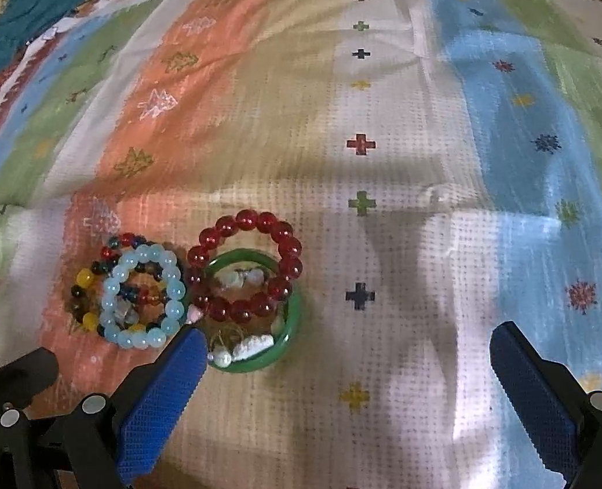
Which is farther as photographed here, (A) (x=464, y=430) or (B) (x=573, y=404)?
(A) (x=464, y=430)

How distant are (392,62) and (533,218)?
18.5 centimetres

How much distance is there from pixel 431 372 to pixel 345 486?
76 millimetres

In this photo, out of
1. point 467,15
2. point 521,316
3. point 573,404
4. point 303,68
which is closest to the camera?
point 573,404

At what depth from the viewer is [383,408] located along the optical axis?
0.537ft

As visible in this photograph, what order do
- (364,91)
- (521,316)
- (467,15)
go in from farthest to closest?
1. (467,15)
2. (364,91)
3. (521,316)

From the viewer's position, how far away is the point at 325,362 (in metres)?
0.183

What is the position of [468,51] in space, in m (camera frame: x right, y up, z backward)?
(0.157, 0.189, -0.282)

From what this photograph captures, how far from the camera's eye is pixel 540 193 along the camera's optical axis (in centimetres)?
19.7

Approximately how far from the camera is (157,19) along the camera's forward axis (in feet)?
1.264

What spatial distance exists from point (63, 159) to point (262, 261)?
0.247 m

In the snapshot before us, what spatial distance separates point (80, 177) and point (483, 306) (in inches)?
13.13

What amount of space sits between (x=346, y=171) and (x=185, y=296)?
0.420ft

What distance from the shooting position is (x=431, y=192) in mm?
205

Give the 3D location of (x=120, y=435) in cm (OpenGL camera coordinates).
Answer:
(-4.2, -4.2, -6.4)

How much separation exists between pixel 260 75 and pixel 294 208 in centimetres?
15.3

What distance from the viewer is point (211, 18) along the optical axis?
0.361m

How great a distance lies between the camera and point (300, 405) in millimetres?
176

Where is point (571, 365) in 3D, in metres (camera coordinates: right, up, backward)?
(0.153, -0.073, -0.154)

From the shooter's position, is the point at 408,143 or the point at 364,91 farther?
the point at 364,91

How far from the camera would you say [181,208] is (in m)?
0.233

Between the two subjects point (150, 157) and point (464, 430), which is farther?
point (150, 157)

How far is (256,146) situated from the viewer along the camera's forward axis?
253 millimetres
